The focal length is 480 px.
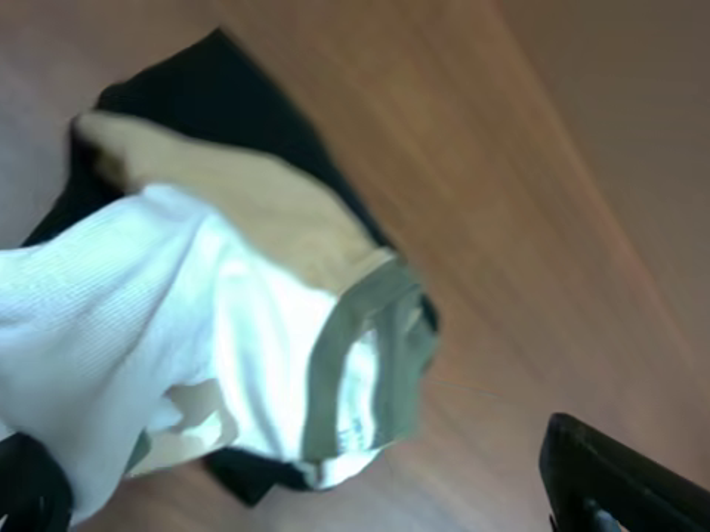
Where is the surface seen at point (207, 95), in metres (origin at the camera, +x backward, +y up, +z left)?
(-0.238, 0.087, 0.075)

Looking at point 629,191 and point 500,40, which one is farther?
point 629,191

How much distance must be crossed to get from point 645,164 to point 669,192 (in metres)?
0.042

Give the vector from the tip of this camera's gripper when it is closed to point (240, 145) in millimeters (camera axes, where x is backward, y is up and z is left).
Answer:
(-145, 95, 50)

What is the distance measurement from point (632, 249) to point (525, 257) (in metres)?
0.213

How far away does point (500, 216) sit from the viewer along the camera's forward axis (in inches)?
17.00

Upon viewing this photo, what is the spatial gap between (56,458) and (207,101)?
0.644 ft

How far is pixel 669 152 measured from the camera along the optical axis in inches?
19.23

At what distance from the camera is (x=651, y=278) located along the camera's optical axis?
60.9cm

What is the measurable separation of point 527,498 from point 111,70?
17.58 inches

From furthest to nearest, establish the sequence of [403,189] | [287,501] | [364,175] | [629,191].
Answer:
[629,191] → [403,189] → [364,175] → [287,501]

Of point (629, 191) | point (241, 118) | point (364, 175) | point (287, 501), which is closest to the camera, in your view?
point (241, 118)

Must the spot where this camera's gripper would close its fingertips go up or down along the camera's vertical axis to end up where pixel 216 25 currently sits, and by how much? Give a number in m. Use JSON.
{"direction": "up", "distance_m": 0.176}

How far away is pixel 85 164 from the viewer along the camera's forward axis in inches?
8.29

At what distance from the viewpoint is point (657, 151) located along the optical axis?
0.492m

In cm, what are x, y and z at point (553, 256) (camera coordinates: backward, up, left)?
(-47.8, 0.9, -19.0)

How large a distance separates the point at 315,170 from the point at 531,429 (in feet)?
1.039

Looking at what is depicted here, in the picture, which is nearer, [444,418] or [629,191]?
[444,418]

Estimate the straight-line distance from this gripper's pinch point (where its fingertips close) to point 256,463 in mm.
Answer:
177

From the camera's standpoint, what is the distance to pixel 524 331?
0.439 meters

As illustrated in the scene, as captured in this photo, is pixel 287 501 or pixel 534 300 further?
pixel 534 300

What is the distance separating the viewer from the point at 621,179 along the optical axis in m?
0.533

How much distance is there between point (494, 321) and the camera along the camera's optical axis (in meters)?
0.414

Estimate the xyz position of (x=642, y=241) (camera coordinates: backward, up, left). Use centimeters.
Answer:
(-58.0, 2.8, -33.0)

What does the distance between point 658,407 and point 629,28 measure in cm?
42.3

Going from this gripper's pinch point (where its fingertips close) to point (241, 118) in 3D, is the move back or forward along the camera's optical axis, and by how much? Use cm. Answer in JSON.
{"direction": "forward", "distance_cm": 14.8}

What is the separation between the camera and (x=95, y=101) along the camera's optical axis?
0.230 m
